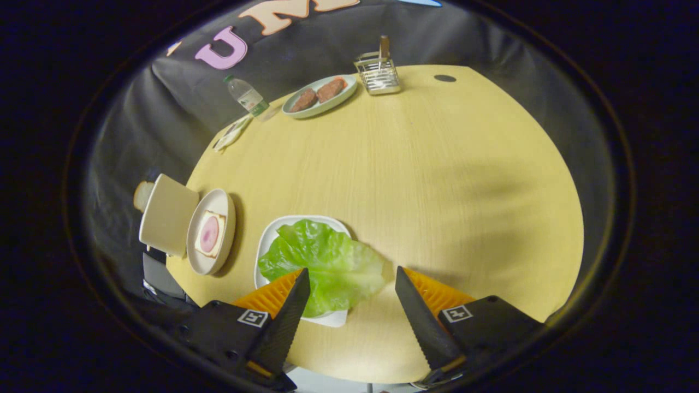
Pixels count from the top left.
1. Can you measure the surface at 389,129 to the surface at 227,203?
Around 32.8 centimeters, point to point.
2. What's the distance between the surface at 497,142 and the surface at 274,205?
roughly 38.0 centimeters
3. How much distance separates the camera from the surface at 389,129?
The surface at 389,129 sits about 27.0 centimeters away.
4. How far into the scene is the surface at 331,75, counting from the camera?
50.4 centimeters, roughly.
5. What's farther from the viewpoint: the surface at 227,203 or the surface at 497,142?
Probably the surface at 227,203.
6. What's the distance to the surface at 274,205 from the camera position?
Roughly 27.6 centimeters from the viewpoint.
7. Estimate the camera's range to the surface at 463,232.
Somewhere near 16.7 centimeters.
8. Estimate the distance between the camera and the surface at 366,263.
17.3 centimeters from the camera.
